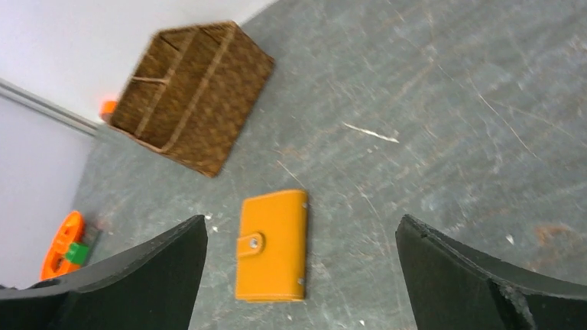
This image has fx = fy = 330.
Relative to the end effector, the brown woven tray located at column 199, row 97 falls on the left.
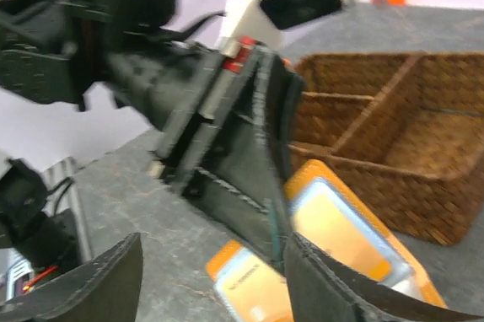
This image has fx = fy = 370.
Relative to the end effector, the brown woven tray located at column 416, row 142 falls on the right.
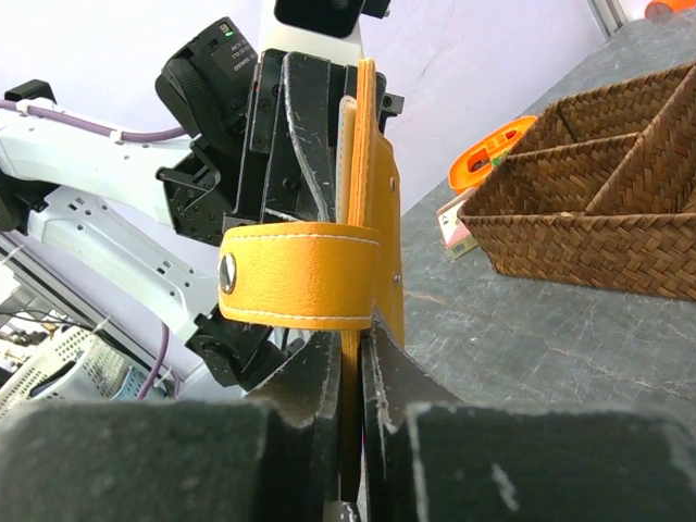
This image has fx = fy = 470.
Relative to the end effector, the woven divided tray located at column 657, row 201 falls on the right.
